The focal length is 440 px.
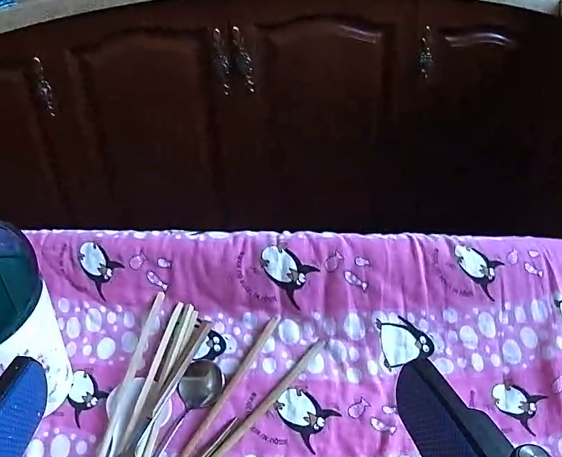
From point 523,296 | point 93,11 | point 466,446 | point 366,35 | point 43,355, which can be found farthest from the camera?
point 366,35

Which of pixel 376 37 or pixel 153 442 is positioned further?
pixel 376 37

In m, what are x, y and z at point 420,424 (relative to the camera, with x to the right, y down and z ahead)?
(0.037, 0.049, 0.100)

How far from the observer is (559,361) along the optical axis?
0.337 metres

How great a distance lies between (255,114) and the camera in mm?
938

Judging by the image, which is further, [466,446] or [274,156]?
[274,156]

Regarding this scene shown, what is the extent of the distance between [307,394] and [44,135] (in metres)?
0.875

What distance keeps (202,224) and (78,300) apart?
698mm

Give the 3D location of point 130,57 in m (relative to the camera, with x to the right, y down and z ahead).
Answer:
(-0.304, -0.361, 0.829)

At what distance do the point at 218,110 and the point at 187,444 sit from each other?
2.478 feet

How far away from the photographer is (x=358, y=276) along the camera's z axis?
40.7cm

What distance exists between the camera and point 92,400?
33.3cm

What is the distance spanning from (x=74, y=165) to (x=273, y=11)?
0.583m

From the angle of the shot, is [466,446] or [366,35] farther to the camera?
[366,35]

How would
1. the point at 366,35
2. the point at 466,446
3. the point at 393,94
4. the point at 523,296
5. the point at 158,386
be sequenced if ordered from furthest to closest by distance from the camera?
the point at 393,94, the point at 366,35, the point at 523,296, the point at 158,386, the point at 466,446

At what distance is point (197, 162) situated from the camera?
3.268 ft

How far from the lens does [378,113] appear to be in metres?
0.959

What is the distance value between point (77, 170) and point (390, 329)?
2.830 ft

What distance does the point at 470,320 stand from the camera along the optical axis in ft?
1.259

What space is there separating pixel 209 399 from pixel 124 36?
0.755 metres

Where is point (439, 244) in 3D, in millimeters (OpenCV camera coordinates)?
(159, 15, 418)

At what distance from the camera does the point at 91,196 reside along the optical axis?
101.9 cm

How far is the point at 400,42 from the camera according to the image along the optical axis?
0.865 metres
